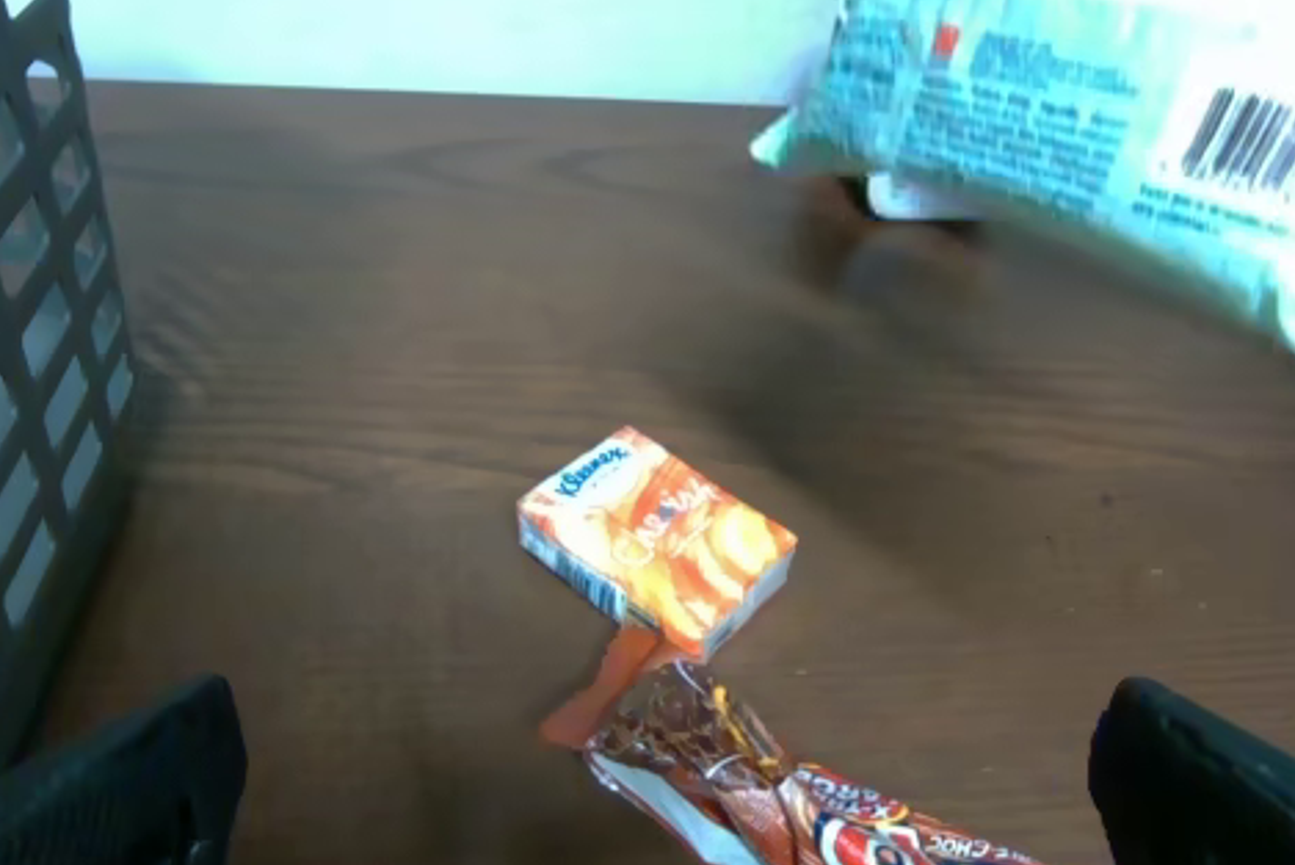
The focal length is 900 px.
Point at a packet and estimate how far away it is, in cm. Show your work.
Position in the image: (664, 548)
Endpoints: (553, 476), (753, 609)
Size in pixels = sqrt((753 - 553)^2 + (609 - 476)^2) = 240 px
True size: about 7.8 cm
Depth = focal length * true size / size in pixels = 900 * 7.8 / 240 = 29.2 cm
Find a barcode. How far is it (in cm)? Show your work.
Position in the image: (1257, 136)
Endpoints: (1244, 190), (1264, 98)
Size in pixels = sqrt((1264 - 1244)^2 + (190 - 98)^2) = 94 px
True size: about 1.6 cm
Depth = focal length * true size / size in pixels = 900 * 1.6 / 94 = 15.3 cm
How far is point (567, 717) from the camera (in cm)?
25.8
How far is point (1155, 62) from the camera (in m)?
0.161
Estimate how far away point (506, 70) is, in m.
0.578
